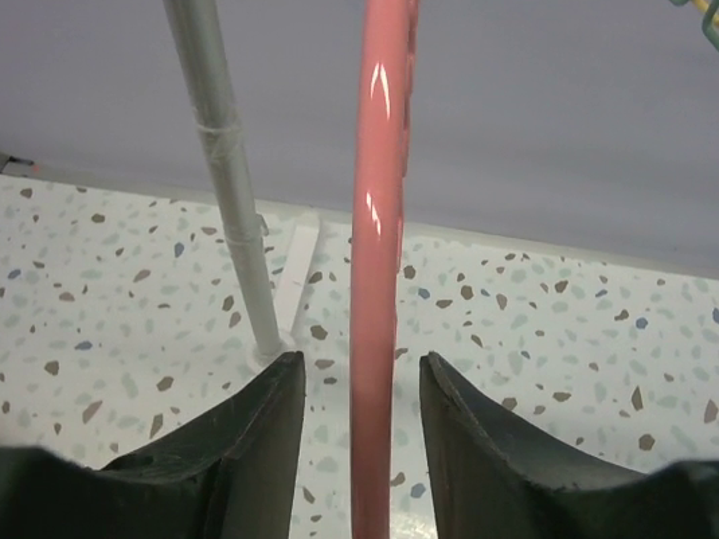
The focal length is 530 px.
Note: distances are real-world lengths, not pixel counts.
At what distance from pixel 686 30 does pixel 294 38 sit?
12.83 inches

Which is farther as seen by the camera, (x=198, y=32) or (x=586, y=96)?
(x=586, y=96)

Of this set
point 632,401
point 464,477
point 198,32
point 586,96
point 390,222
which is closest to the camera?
point 464,477

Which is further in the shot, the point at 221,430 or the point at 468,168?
the point at 468,168

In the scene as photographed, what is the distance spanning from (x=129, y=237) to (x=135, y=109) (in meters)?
0.154

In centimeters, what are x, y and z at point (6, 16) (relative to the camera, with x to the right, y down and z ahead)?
(-35.9, -25.6, 54.8)

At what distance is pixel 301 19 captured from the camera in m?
0.480

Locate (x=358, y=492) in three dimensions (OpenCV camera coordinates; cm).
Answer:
(0.0, 5.4, 12.6)

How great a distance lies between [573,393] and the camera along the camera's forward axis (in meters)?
0.547

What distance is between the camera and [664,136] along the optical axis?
1.644 ft

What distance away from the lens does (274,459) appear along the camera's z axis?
0.317 ft

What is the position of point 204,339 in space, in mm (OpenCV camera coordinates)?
(-173, 79, 590)

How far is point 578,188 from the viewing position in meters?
0.580

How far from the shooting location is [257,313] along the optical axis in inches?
17.63

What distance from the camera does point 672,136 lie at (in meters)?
0.498

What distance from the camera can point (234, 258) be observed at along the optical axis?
37.0cm

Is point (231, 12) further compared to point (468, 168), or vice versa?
point (468, 168)

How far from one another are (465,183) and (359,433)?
0.520 metres

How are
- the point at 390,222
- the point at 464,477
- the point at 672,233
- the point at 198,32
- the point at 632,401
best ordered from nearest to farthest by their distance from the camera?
the point at 464,477
the point at 390,222
the point at 198,32
the point at 632,401
the point at 672,233

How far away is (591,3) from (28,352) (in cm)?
65.0

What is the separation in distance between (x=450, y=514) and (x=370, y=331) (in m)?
0.042

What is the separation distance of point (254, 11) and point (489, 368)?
41.9cm

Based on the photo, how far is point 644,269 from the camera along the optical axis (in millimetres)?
624
